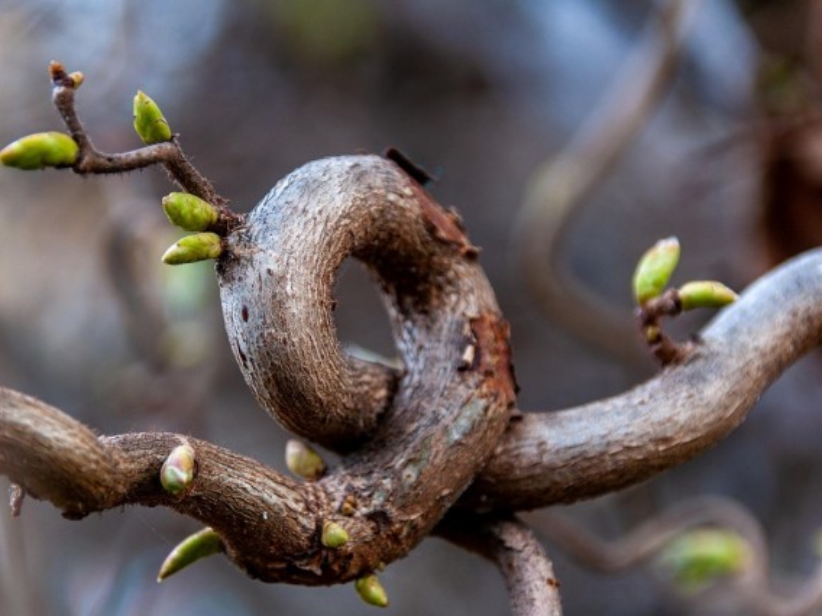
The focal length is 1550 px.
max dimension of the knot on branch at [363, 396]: 35 mm
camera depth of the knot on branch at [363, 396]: 143 mm
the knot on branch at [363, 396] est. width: 23 mm
